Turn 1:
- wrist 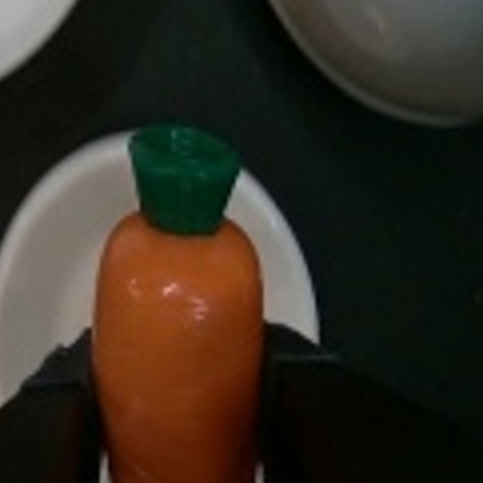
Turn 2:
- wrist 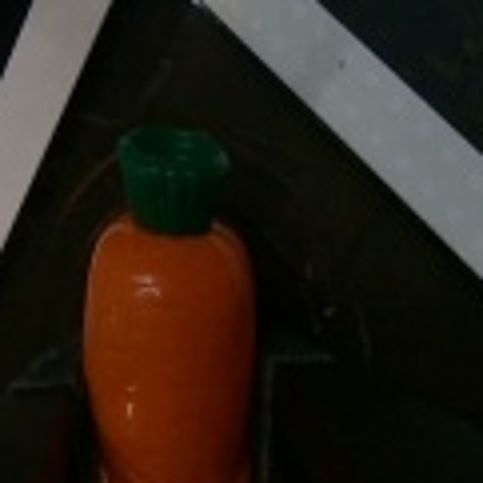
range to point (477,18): 16 cm.
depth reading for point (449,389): 16 cm.
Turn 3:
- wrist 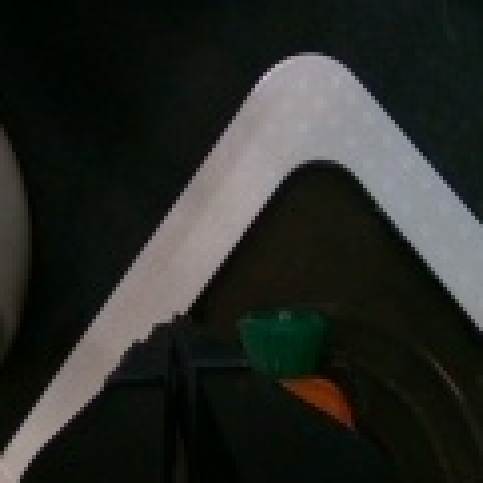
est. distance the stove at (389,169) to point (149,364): 9 cm.
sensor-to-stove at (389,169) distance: 17 cm.
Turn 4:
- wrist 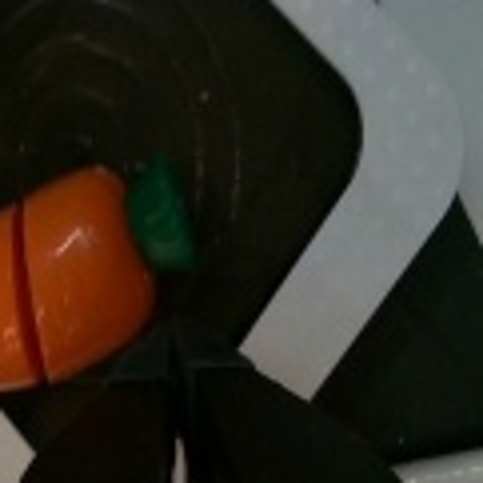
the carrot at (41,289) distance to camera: 16 cm.
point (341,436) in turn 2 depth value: 10 cm.
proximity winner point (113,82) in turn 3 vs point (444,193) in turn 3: Point (444,193) in turn 3.
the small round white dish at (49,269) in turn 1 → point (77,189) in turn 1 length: 3 cm.
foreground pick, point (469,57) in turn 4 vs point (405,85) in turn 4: Point (405,85) in turn 4.
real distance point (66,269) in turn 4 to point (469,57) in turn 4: 11 cm.
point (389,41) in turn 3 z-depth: 21 cm.
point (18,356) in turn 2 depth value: 19 cm.
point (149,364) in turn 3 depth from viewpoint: 12 cm.
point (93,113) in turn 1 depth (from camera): 23 cm.
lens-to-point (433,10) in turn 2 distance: 16 cm.
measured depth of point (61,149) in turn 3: 24 cm.
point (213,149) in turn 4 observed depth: 17 cm.
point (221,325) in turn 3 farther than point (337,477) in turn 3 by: 11 cm.
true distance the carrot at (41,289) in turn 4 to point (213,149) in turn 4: 5 cm.
